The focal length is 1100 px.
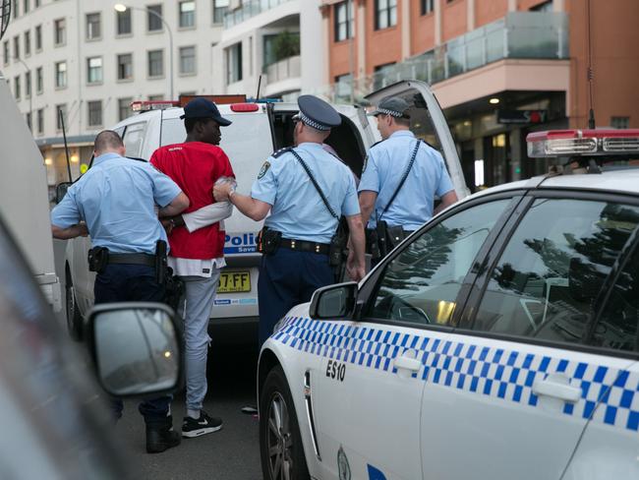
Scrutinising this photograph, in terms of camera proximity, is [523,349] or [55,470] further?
[523,349]

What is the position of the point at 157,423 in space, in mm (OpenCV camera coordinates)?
(-935, 1060, 6367)

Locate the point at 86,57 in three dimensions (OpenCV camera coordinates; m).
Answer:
(-16.18, -12.64, 76.31)

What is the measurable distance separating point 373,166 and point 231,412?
1914mm

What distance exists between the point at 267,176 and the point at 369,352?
250 centimetres

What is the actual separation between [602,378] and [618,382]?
0.22 feet

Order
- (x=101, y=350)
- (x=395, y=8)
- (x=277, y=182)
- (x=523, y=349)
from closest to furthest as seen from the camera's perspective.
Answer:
(x=101, y=350)
(x=523, y=349)
(x=277, y=182)
(x=395, y=8)

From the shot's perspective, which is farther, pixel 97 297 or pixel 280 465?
pixel 97 297

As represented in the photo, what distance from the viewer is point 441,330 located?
3658mm

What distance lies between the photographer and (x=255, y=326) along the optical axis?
24.8 ft

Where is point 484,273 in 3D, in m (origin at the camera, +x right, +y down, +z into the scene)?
(0.53, 0.11, 3.54)

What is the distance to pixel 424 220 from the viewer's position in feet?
24.5

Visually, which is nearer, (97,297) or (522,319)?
(522,319)

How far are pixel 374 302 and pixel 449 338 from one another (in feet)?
2.53

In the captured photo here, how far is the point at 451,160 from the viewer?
25.1ft

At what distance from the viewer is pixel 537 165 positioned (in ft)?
97.9

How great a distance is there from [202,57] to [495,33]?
46.6 metres

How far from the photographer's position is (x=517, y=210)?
11.5ft

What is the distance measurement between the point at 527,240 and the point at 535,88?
82.0ft

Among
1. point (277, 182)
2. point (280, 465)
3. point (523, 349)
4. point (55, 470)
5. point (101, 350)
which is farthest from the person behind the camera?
point (277, 182)

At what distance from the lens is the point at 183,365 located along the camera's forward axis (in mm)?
2139

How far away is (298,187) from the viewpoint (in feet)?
21.0

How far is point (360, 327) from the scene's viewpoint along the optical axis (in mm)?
4273
